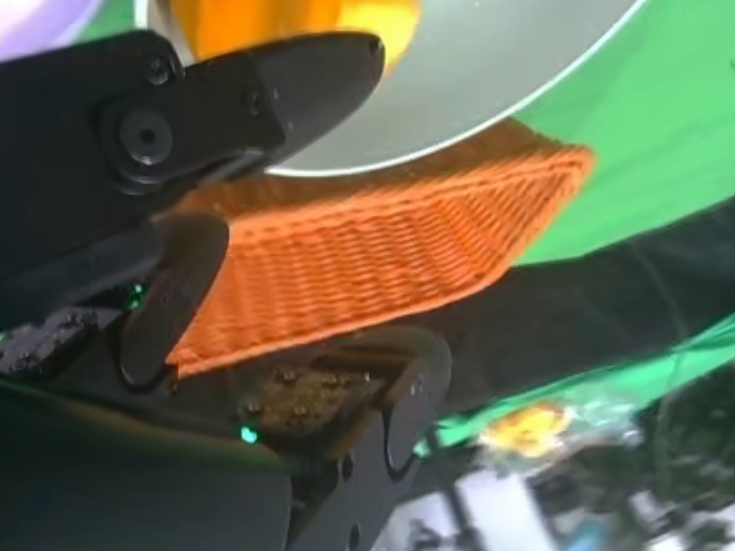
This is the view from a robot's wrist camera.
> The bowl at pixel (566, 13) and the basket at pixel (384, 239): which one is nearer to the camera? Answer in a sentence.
Of the bowl at pixel (566, 13) and the basket at pixel (384, 239), the lower depth value goes to the bowl.
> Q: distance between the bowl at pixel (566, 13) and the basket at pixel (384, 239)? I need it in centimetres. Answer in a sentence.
The distance separating the bowl at pixel (566, 13) and the basket at pixel (384, 239) is roughly 26.9 centimetres.
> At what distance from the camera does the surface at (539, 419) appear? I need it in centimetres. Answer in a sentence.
In this image, the depth of the surface at (539, 419) is roughly 112.3 centimetres.
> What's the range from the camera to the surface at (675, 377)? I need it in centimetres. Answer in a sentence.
The surface at (675, 377) lies at roughly 127.1 centimetres from the camera.
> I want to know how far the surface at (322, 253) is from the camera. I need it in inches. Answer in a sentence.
From the viewpoint of this photo, the surface at (322, 253) is 20.8 inches away.
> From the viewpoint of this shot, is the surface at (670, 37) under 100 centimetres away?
yes
